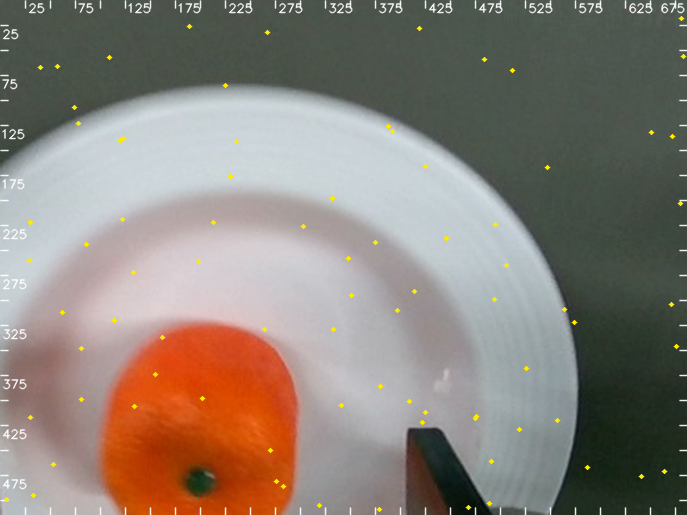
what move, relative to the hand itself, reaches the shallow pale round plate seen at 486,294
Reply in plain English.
Relative to the gripper's fingertips, the shallow pale round plate seen at 486,294 is positioned 0.090 m to the right, 0.028 m up and 0.074 m forward.
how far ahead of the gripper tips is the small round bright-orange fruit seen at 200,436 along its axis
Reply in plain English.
Ignoring sideways offset, the small round bright-orange fruit seen at 200,436 is ahead of the fingertips along the approach axis by 0.035 m.
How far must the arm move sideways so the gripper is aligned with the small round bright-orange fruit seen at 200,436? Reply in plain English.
The lateral shift required before the jaws line up with the small round bright-orange fruit seen at 200,436 is 0.003 m to the left.
